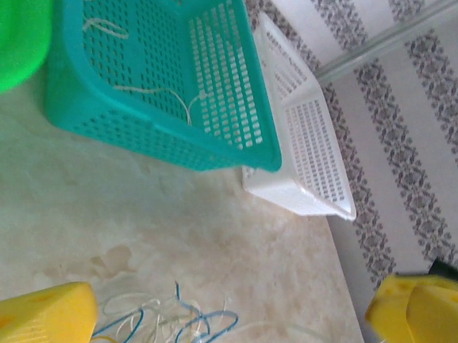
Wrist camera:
Prompt: which direction in depth does the teal basket at (154, 72) travel to get to the green basket at (25, 12): farther from the camera or closer to it?
(1) closer
(2) farther
Response: (1) closer

Prompt: In this view, is the green basket at (25, 12) located to the left of the fingertips?
(1) Yes
(2) No
Response: (1) Yes

Prompt: Should the teal basket at (154, 72) go left or right, in this view, to end up in line with the gripper?
(1) right
(2) left
Response: (1) right

